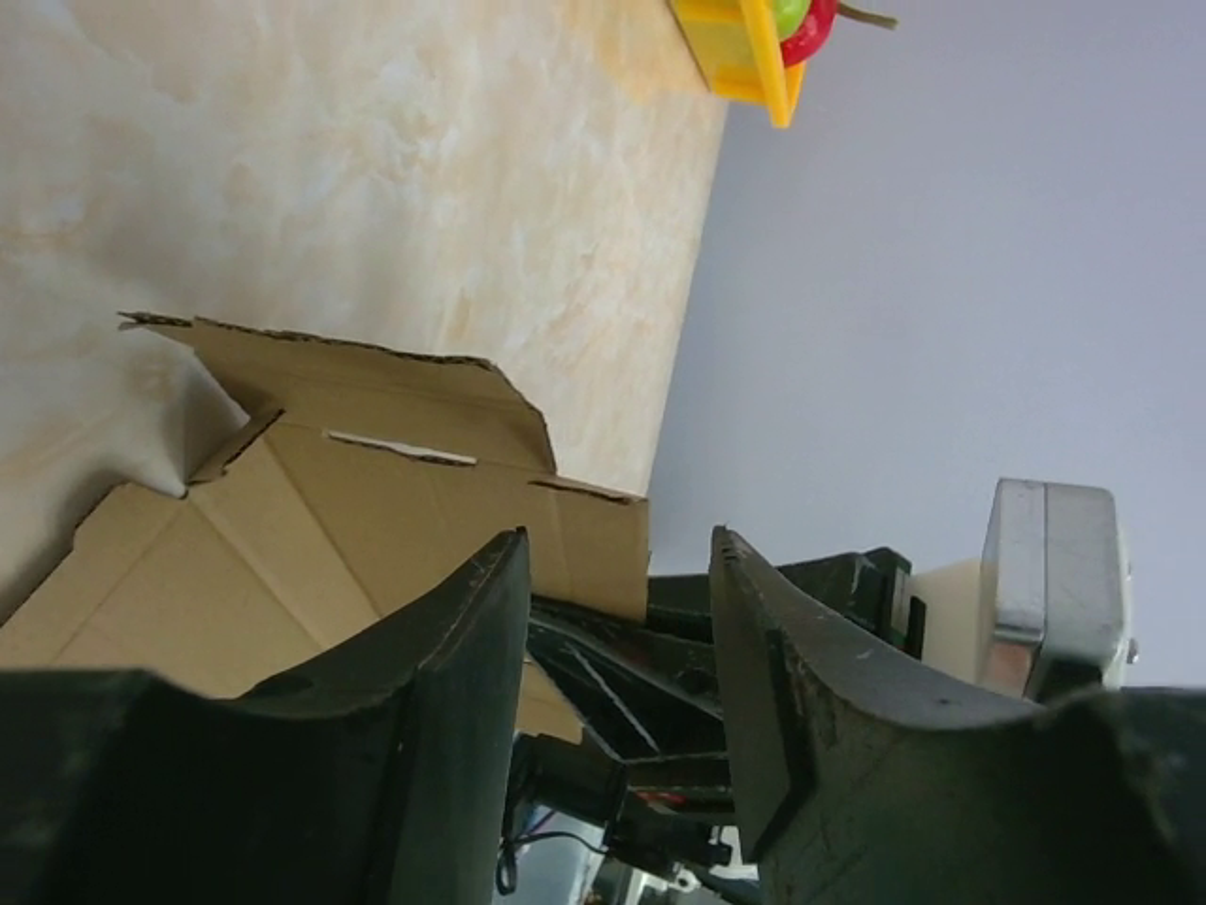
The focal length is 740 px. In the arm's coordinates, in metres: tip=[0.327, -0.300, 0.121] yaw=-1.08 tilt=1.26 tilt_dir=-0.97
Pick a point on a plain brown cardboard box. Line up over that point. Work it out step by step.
Plain brown cardboard box: at (379, 462)
Going straight down, the gripper lands at: (195, 440)
Offset right in the picture ≈ 0.018 m
Offset up in the picture ≈ -0.012 m
Picture right, in the arm's axes = (cos(yaw), sin(yaw)) = (cos(-1.08), sin(-1.08)) = (0.471, -0.882)
Picture up, in the arm's axes = (-sin(yaw), cos(yaw)) = (0.882, 0.471)
Move = offset right * picture right + offset up * picture up = 0.018 * (0.471, -0.882) + (-0.012) * (0.882, 0.471) = (-0.002, -0.022) m
New position = tip + move = (0.327, -0.300) + (-0.002, -0.022) = (0.325, -0.322) m
Length of the move = sqrt((-0.002)^2 + (-0.022)^2) = 0.022 m
Lined up to begin with (within 0.02 m)? 0.022 >= 0.02, so no
